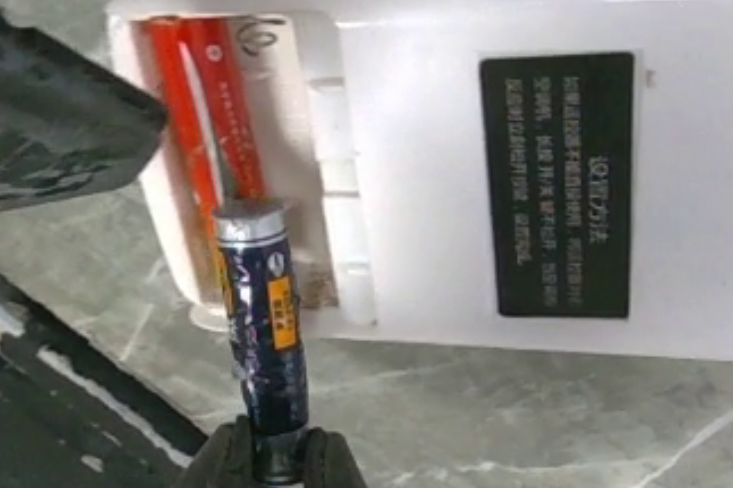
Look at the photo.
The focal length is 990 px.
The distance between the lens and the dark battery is 13 cm.
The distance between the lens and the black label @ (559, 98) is 11 cm.
